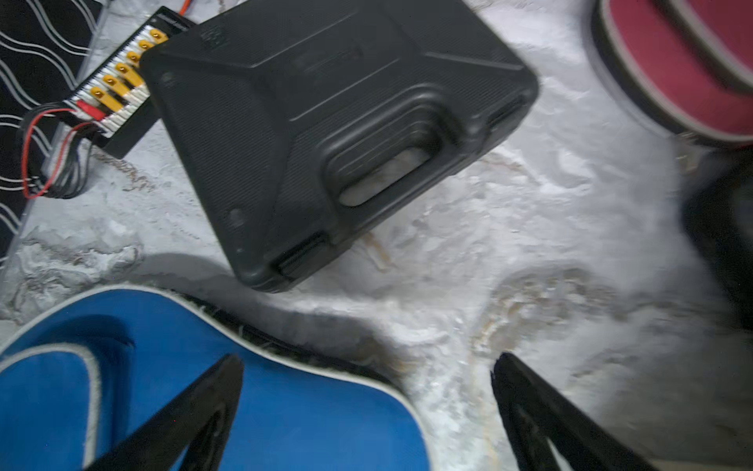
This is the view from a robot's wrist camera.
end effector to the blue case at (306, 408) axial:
2.5 cm
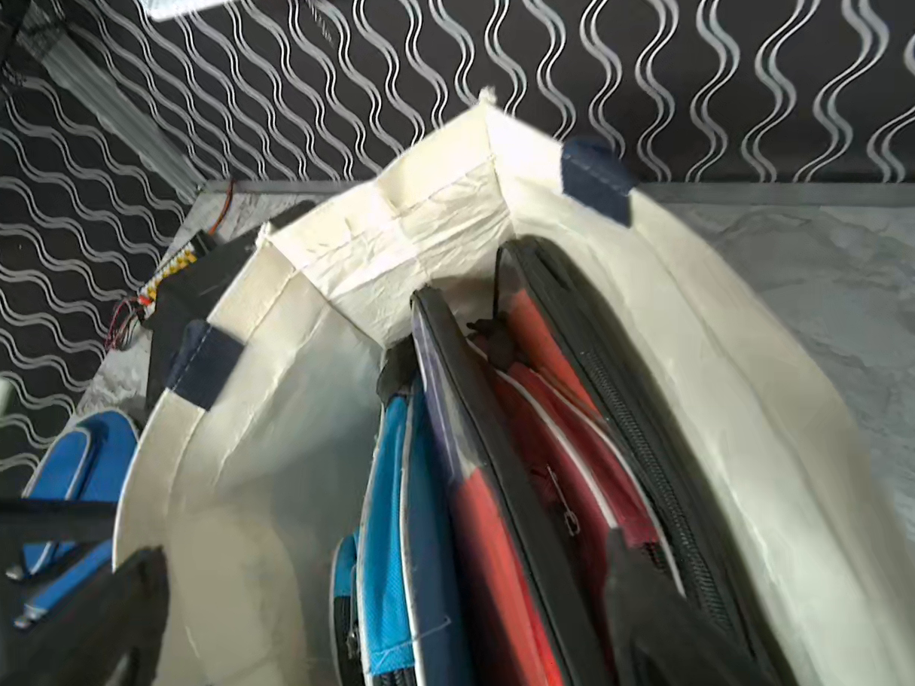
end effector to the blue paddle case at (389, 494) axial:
12.7 cm
